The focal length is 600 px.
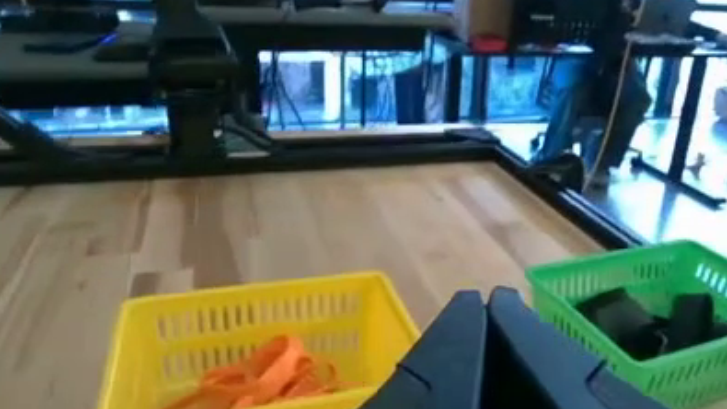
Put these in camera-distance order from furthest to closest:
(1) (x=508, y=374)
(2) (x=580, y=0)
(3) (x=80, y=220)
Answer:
(2) (x=580, y=0)
(3) (x=80, y=220)
(1) (x=508, y=374)

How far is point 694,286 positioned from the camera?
41.8 centimetres

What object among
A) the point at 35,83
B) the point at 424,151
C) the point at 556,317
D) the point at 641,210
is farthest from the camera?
the point at 641,210

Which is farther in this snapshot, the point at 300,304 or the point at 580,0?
the point at 580,0

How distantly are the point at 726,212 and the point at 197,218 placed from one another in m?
2.924

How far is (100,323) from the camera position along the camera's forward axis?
16.87 inches

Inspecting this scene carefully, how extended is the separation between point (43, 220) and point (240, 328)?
32.0 centimetres

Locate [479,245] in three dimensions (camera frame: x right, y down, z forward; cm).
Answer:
(10.8, 3.8, 54.5)

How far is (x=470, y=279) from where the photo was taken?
489 millimetres

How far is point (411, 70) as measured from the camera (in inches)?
126.68

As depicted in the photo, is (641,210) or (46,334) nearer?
(46,334)

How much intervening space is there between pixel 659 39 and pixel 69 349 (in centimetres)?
289.2

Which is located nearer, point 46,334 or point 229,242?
point 46,334

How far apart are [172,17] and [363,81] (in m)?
2.758

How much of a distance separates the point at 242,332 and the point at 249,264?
0.147 meters

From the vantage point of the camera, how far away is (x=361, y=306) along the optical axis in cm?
37.9

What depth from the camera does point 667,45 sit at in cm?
263.9

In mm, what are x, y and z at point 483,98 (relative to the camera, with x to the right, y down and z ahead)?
(755, -661, 3693)

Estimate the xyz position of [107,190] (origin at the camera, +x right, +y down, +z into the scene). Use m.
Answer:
(-0.266, -0.014, 0.661)

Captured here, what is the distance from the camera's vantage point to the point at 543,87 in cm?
368.4

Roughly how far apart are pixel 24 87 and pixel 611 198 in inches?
104.94

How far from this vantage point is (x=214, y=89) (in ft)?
2.236

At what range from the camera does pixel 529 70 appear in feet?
12.149
